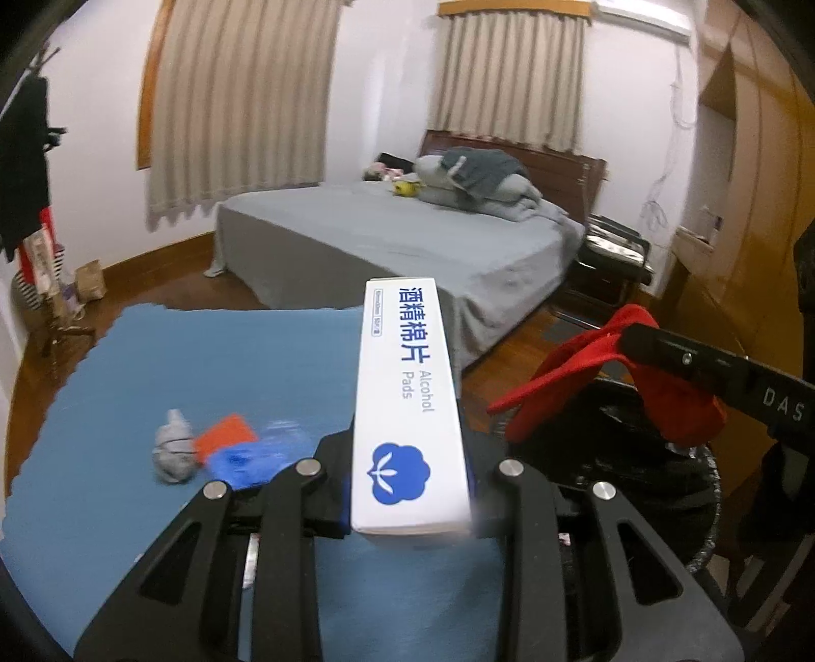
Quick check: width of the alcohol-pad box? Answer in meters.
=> roughly 0.029 m
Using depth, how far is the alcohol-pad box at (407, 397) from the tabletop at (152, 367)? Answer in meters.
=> roughly 0.440 m
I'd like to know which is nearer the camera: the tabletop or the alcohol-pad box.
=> the alcohol-pad box
